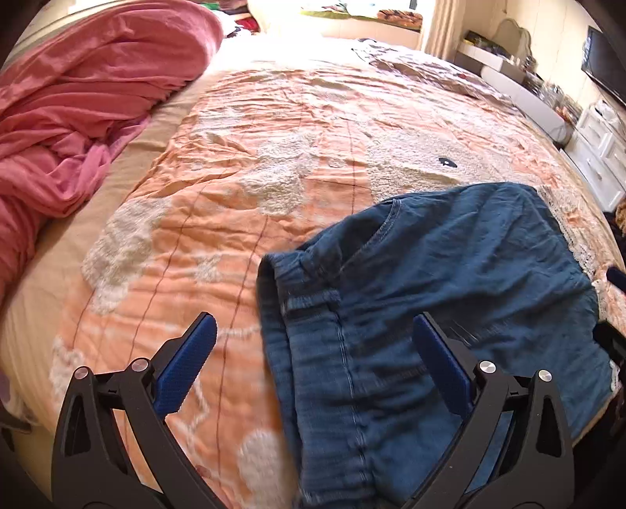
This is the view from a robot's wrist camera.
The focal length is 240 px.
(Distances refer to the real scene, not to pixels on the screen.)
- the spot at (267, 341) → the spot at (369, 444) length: 9.3 cm.
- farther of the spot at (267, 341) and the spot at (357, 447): The spot at (267, 341).
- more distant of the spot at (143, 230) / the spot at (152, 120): The spot at (152, 120).
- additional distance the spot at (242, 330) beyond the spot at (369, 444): 6.1 cm.
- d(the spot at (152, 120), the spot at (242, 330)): 52.8 cm.
